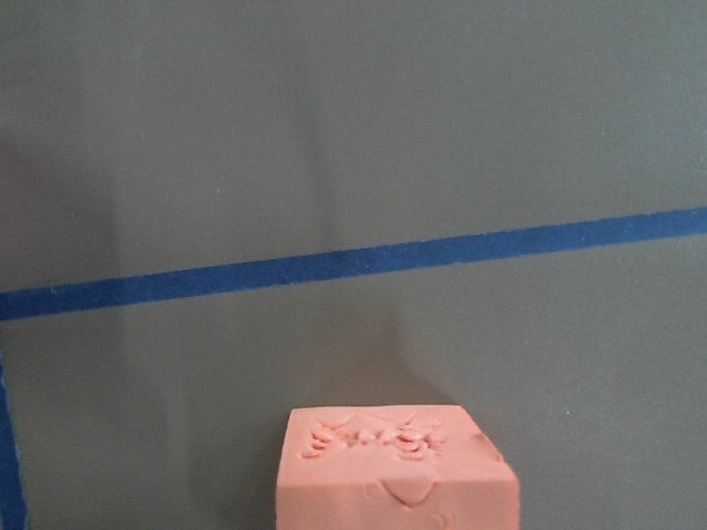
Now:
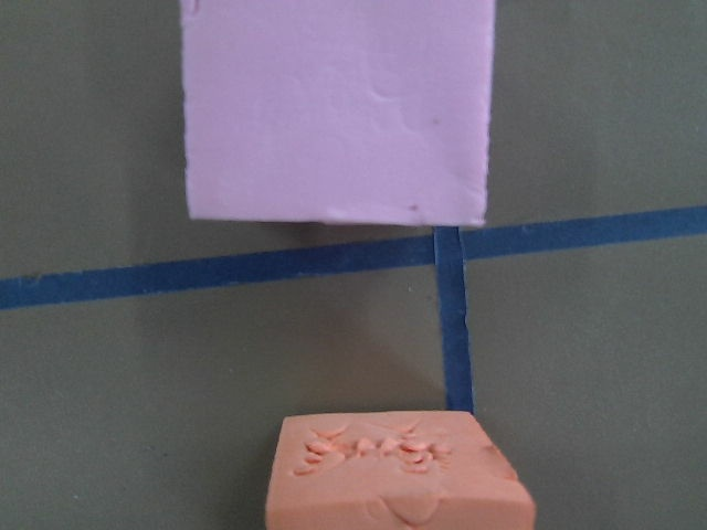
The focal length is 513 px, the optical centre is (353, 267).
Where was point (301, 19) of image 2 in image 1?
out of view
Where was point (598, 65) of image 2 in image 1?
[107, 136]
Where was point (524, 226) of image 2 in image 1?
[49, 288]
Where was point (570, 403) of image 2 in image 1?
[116, 462]
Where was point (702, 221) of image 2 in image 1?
[232, 279]
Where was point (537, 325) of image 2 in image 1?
[73, 383]
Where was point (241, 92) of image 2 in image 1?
out of view
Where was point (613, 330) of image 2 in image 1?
[153, 388]
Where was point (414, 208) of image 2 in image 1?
out of view
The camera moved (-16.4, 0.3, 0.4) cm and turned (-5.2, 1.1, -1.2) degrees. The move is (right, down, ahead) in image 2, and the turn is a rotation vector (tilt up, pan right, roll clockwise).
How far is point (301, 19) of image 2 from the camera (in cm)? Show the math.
In image 1: out of view, so can't triangulate
Depth by eye ≈ 10.0 cm
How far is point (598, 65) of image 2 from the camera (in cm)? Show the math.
In image 1: (107, 136)
Lens distortion: small
With the camera's turn undone = (107, 136) rotated by (5.2, -1.1, 1.2) degrees = (91, 78)
Shift in x = 91 − 598 = -507 px
Pixels from centre = 91 − 353 = -262 px
Depth = (focal length × move right − pixels from centre × move ahead) ÷ shift = (513 × (-16.4) − (-262) × 0.4) ÷ (-507) = (-8413.2 − (-104.8)) ÷ (-507) = -8308.4 ÷ (-507) = 16.4 cm
